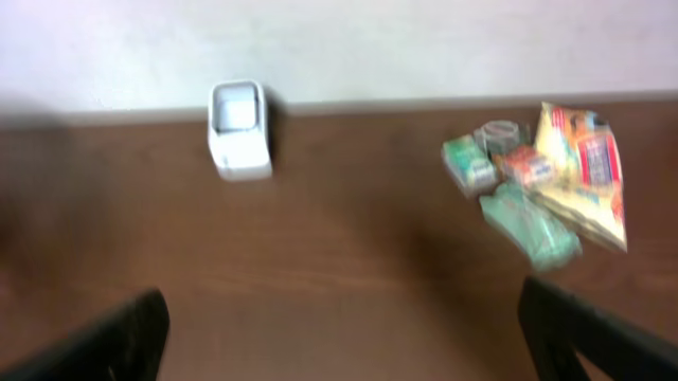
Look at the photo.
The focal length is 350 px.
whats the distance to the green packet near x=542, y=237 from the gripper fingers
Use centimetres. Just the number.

42.3

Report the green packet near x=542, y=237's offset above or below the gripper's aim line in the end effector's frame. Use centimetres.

down 16.2

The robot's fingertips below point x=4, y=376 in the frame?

no

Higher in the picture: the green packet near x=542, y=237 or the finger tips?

the green packet near x=542, y=237

